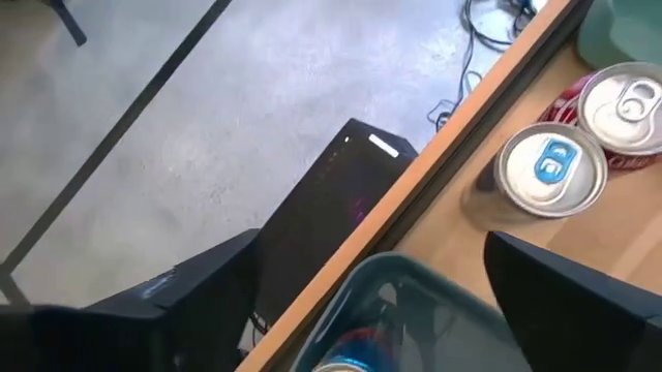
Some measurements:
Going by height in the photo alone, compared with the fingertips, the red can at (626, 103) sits higher.
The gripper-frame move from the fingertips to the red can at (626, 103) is 153 mm right, 37 mm up and 94 mm forward.
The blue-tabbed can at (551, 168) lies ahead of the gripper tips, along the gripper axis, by 75 mm.
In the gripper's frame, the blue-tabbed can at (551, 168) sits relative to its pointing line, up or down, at 5 mm up.
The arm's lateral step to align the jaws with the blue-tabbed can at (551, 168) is 106 mm right.
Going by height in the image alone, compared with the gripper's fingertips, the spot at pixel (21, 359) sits lower.
